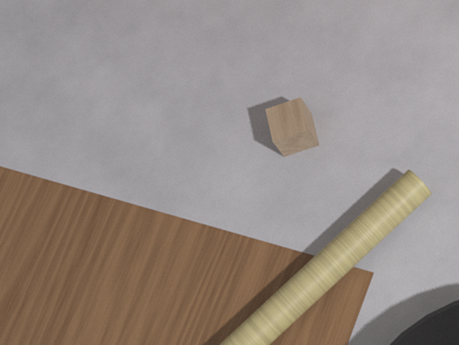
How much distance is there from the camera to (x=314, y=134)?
100.5cm

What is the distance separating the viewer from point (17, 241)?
1.071m

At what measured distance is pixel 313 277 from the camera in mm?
940

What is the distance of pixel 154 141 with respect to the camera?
3.493 ft

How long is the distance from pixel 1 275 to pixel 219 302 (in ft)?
0.647

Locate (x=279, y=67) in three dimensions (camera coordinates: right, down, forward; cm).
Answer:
(4.1, -8.6, 105.2)

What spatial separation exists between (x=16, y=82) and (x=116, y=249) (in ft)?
0.657

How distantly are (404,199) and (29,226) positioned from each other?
32.4 centimetres

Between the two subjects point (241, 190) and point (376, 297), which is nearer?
point (376, 297)

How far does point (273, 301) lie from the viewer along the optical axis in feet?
3.095

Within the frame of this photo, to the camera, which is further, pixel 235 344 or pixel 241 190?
pixel 241 190

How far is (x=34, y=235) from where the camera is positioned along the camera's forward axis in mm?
1068

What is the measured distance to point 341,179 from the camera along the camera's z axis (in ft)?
3.256

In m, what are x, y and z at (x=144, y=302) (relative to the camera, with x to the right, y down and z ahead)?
(-0.066, 0.102, 1.008)

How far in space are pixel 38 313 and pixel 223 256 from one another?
16.1 cm

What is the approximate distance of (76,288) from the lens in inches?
40.71
